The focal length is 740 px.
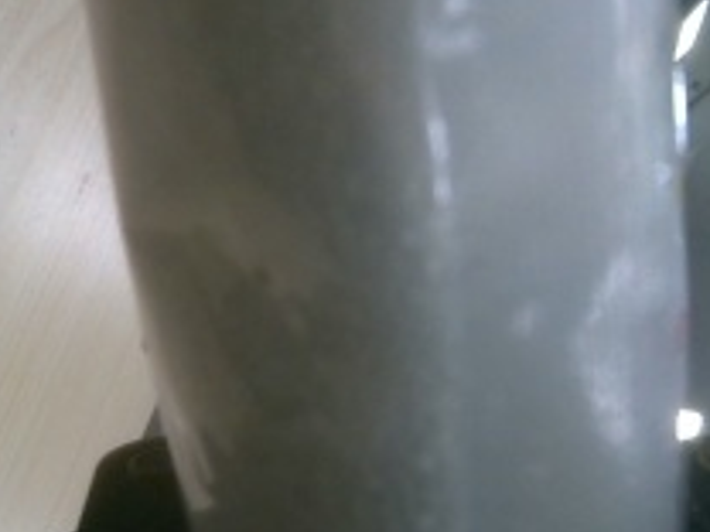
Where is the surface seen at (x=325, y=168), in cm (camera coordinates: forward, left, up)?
(5.4, 0.2, 0.7)

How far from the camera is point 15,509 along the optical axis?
0.389 metres

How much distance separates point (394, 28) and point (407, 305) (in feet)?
0.065

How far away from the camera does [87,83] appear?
0.301m

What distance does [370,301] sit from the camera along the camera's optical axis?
0.182 ft

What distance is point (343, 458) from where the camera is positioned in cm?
5.8

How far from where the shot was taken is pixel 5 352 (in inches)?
12.39

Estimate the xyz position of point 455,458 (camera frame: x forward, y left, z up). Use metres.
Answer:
(0.059, -0.008, -0.015)

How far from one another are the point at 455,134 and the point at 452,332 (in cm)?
1.5

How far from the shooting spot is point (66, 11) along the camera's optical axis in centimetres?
26.9

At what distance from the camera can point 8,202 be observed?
275 mm

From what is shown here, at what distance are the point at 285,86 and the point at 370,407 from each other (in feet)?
0.081

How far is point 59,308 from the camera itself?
35.1cm

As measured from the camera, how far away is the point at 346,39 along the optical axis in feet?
0.170

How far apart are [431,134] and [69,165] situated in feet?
0.944

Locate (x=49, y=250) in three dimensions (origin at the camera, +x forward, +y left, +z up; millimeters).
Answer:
(320, 134, 7)

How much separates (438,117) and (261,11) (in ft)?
0.047
